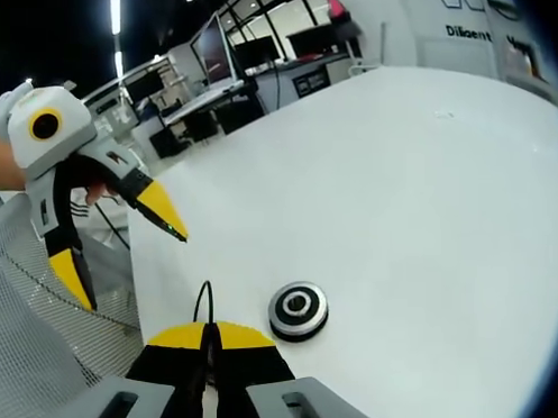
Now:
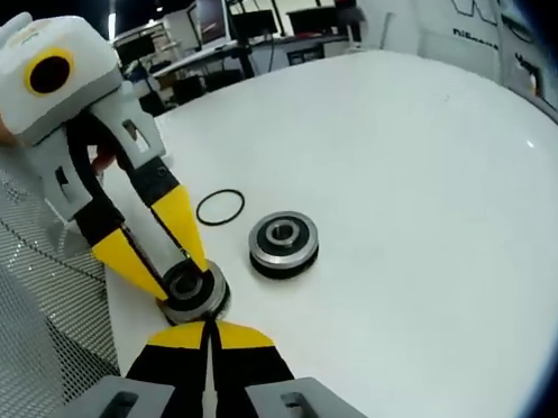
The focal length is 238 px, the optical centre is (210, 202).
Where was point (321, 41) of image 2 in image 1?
[323, 61]
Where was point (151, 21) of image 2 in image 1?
[156, 57]
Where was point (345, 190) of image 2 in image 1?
[355, 248]
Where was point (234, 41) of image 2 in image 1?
[239, 81]
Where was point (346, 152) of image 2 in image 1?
[356, 204]
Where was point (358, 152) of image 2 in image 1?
[368, 203]
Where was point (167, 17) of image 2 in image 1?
[172, 51]
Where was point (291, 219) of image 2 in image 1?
[303, 290]
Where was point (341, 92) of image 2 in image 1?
[349, 130]
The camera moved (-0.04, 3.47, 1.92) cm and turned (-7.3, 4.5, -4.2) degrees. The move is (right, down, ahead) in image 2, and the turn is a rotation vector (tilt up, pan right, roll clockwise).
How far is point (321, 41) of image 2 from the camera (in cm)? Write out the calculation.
In image 1: (323, 61)
Lens distortion: too large to triangulate
Depth by eye ≈ 158.7 cm
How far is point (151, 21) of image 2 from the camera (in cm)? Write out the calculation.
In image 1: (156, 57)
Lens distortion: too large to triangulate
Depth by eye ≈ 349.3 cm
